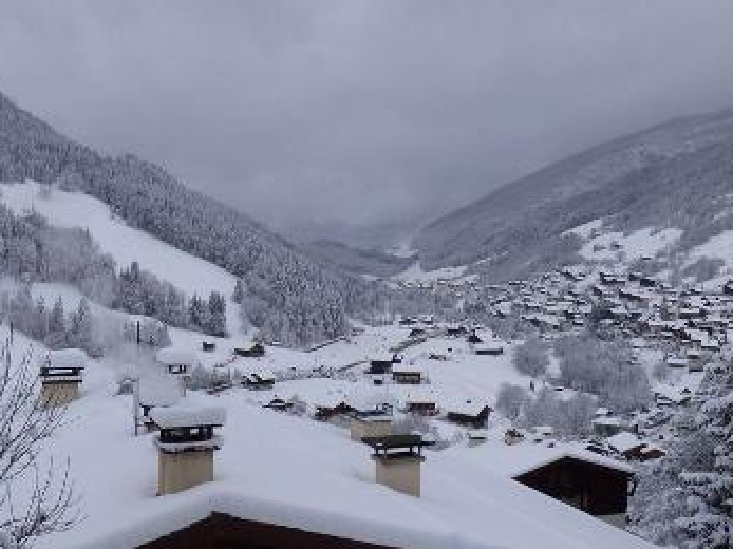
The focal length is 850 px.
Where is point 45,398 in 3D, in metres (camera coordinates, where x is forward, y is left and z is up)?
(21.22, 8.26, -3.18)

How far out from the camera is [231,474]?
12252mm

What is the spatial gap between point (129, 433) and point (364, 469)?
176 inches

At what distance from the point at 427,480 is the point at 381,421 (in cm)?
374

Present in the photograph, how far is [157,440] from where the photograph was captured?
1140cm

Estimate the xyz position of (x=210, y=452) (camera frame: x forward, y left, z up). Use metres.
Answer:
(11.47, 2.15, -2.43)

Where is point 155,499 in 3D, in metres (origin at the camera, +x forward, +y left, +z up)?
(11.13, 2.82, -2.99)

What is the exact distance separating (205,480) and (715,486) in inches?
384

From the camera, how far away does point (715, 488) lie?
1617cm

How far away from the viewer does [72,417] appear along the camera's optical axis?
1881cm

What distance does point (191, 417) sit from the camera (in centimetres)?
1112

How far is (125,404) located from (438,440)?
6050 cm

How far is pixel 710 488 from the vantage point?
1621 centimetres

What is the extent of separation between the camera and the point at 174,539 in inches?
428

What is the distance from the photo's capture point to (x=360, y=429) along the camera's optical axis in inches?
821

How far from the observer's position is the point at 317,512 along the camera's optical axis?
11.6 meters

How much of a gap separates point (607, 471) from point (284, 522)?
102 feet
